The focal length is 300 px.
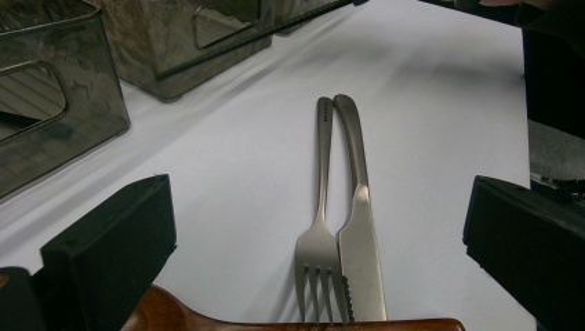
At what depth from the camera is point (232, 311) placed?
5.30 inches

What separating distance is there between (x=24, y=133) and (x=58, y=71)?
36 millimetres

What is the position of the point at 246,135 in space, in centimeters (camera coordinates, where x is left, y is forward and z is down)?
(3.4, 21.9, -2.2)

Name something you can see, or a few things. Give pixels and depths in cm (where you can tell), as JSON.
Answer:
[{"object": "brown wooden spoon", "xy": [290, 324]}, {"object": "fork", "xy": [320, 213], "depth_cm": 17.8}, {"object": "knife", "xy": [359, 228], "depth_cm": 17.2}, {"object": "white table", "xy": [443, 116], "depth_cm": 27.1}]

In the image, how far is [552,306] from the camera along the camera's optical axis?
0.204 feet

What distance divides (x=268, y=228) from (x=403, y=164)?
113mm

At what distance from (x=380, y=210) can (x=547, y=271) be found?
0.12 m

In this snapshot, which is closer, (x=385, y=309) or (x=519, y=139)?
(x=385, y=309)

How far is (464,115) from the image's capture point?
0.28 m

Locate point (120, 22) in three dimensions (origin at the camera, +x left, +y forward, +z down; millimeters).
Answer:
(116, 201, -97)

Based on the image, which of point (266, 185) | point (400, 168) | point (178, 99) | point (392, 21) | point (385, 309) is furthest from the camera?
point (392, 21)

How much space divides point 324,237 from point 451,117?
18.4cm

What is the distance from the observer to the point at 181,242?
155 millimetres

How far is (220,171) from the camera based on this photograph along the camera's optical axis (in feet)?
0.63

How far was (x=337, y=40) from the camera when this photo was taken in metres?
0.36

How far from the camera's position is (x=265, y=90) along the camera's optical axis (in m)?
0.26

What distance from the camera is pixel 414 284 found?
0.15 m
